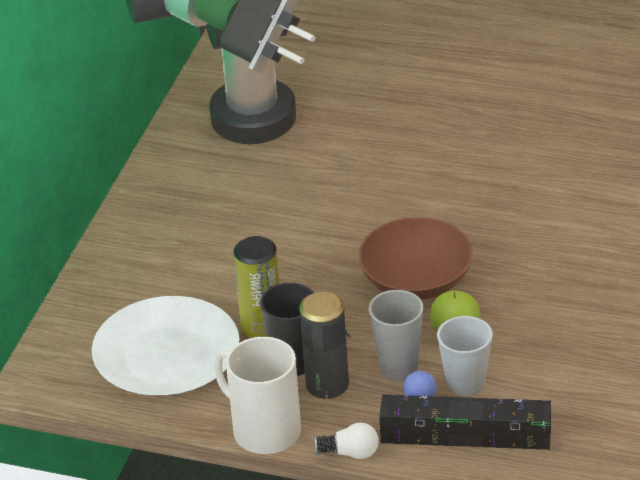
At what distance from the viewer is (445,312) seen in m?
3.08

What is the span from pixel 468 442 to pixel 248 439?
0.26m

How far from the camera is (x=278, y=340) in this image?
2.96 metres

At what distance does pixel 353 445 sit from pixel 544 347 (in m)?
0.31

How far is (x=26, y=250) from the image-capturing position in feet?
11.30

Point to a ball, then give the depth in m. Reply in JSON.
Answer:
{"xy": [420, 384], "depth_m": 3.005}

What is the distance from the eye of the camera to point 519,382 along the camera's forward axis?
305.0 cm

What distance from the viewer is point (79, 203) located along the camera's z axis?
11.849ft

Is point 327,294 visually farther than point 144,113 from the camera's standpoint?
No

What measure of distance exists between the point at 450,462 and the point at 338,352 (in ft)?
0.62

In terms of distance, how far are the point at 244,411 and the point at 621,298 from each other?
53.3cm

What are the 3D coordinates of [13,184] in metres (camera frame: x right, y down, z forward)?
(-0.413, -0.075, 3.366)

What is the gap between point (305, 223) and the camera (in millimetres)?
3309

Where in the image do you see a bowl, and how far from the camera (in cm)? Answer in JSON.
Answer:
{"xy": [416, 256], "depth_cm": 323.5}

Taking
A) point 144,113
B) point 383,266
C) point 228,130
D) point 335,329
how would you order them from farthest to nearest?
1. point 144,113
2. point 228,130
3. point 383,266
4. point 335,329

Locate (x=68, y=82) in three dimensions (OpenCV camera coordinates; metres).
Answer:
(-0.352, -0.220, 3.499)

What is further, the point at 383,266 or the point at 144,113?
the point at 144,113

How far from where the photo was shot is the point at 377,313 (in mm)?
3043

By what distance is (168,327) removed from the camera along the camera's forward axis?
10.359 feet
